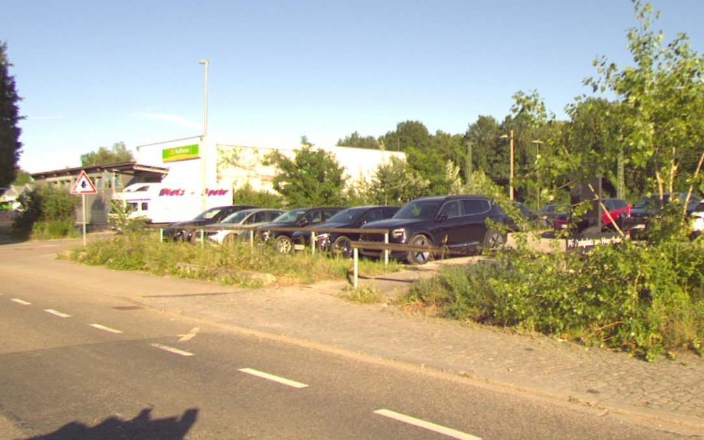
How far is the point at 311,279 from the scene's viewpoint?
13.8 m

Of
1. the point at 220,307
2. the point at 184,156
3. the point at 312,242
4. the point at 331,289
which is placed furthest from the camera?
the point at 184,156

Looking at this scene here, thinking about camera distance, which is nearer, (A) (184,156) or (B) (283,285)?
(B) (283,285)

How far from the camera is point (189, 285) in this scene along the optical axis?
14794mm

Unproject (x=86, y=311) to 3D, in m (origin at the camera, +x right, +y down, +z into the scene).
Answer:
(-4.92, 1.65, 12.65)

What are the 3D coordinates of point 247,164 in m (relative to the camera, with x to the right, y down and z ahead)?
(-9.47, -5.02, 60.48)

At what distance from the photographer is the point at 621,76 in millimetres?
7531

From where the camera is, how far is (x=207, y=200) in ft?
161

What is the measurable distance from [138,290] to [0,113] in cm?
3916

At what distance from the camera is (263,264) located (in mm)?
14688

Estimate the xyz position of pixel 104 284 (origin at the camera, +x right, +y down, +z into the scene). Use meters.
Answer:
(-6.12, 1.56, 16.88)

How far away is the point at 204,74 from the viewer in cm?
3155

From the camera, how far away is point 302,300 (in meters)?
12.1

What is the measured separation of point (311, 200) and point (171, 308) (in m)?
25.7

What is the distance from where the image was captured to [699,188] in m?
7.56

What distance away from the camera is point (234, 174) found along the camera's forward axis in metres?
59.8

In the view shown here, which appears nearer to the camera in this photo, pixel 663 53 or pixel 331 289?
pixel 663 53

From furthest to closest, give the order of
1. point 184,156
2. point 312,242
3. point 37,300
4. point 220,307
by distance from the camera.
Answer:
point 184,156 → point 312,242 → point 37,300 → point 220,307

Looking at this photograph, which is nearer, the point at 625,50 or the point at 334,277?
the point at 625,50

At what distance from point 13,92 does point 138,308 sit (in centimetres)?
4278

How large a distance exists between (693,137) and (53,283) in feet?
53.6

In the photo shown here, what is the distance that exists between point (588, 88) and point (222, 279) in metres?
9.20

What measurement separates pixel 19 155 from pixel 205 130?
24946 mm
